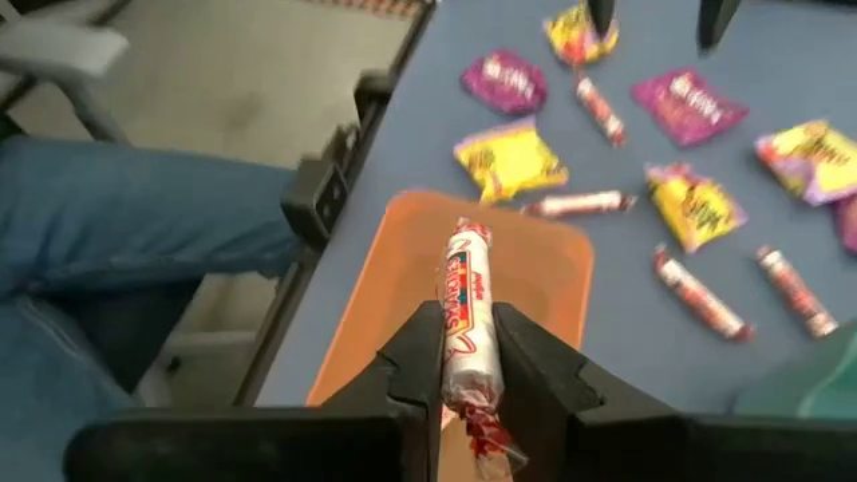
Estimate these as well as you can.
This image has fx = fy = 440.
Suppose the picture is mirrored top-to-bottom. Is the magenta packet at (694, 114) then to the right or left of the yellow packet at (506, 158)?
Right.
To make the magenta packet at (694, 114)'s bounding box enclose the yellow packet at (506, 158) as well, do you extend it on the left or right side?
Left.
